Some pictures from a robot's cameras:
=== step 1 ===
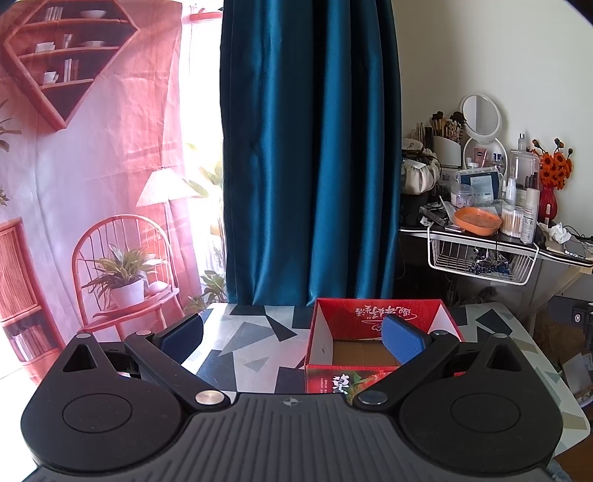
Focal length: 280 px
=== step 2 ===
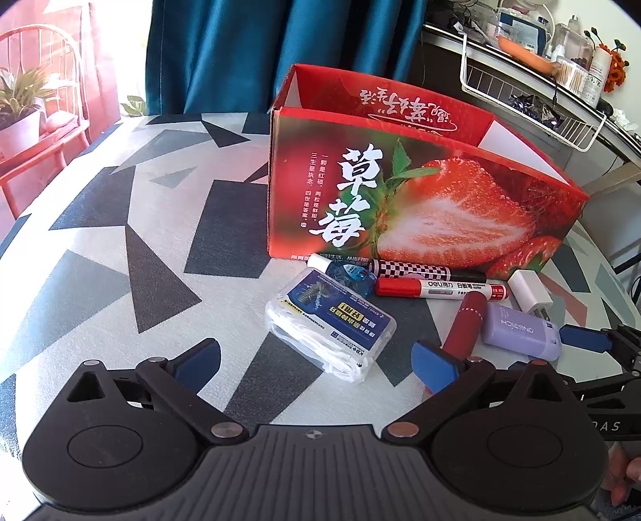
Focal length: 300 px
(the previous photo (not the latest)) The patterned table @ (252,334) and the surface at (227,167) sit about 426 mm from each other.
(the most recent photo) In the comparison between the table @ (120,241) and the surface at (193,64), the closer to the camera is the table @ (120,241).
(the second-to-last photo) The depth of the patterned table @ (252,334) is 706 mm.
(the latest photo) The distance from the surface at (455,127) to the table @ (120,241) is 441 mm.
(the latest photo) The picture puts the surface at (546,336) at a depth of 203 mm.
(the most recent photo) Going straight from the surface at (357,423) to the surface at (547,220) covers 242 mm.
